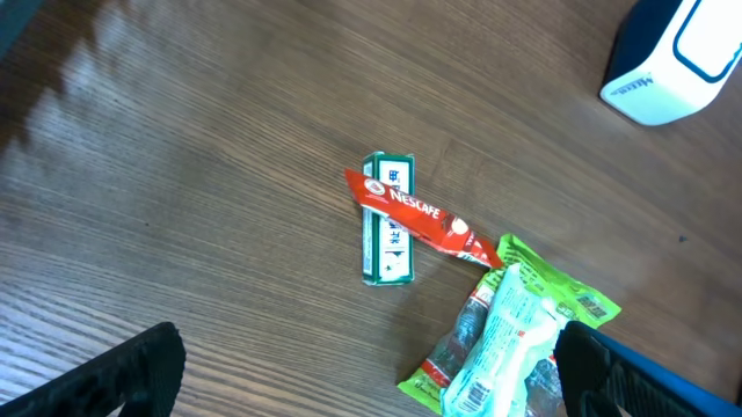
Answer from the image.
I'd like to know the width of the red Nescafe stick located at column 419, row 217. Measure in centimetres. About 2.6 cm, judging by the image.
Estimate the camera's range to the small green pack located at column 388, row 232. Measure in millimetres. Maybe 272 mm.
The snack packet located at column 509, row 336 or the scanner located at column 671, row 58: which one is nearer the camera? The snack packet is closer to the camera.
